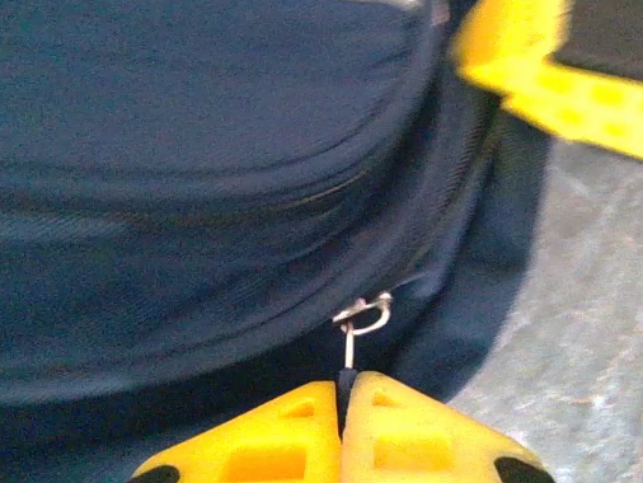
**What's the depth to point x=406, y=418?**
~7 centimeters

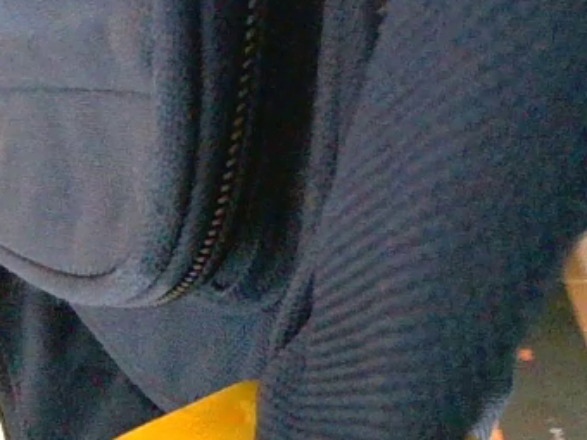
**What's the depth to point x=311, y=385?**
~7 centimeters

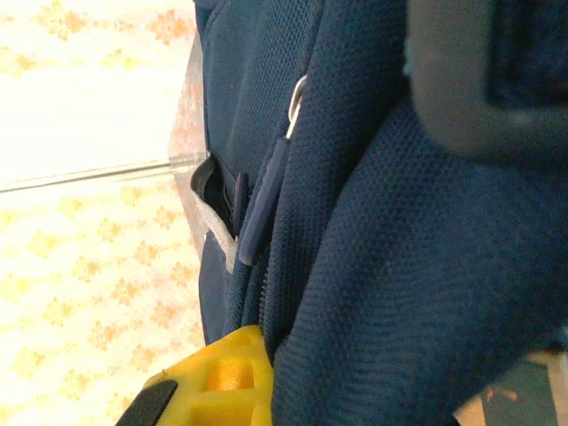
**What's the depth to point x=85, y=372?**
~67 centimeters

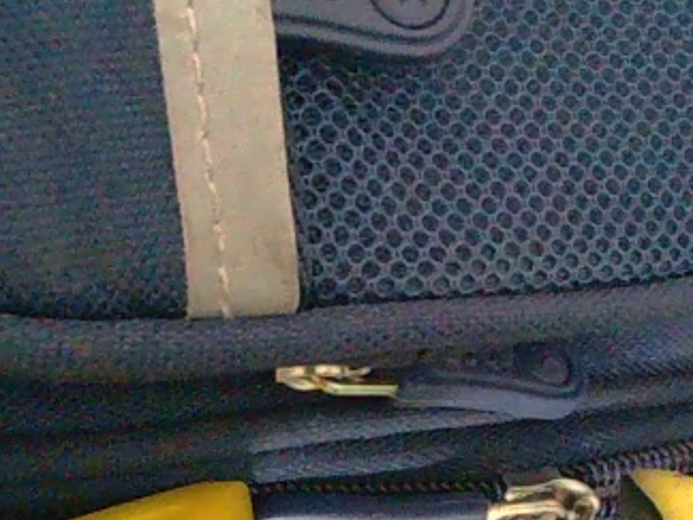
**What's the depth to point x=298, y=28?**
~8 centimeters

